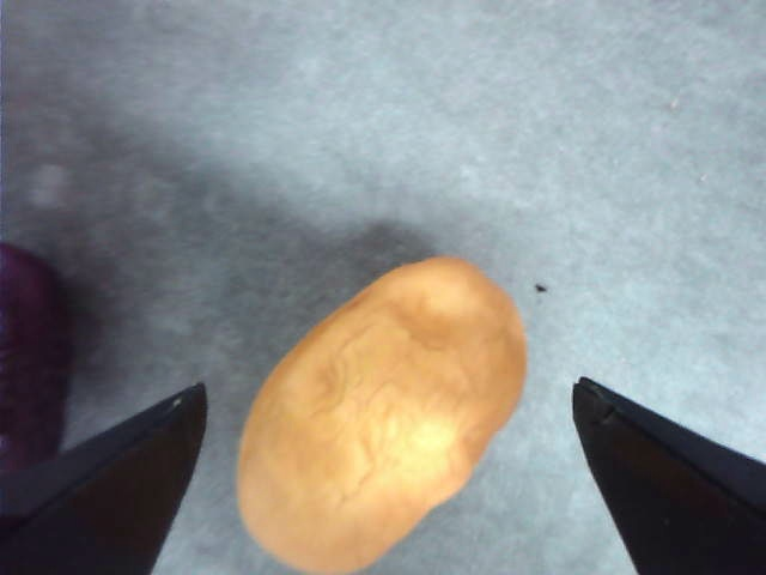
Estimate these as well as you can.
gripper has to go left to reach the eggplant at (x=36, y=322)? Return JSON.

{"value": true}

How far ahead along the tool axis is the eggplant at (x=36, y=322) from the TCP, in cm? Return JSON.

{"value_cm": 3.8}

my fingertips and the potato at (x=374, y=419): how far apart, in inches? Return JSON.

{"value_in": 0.3}

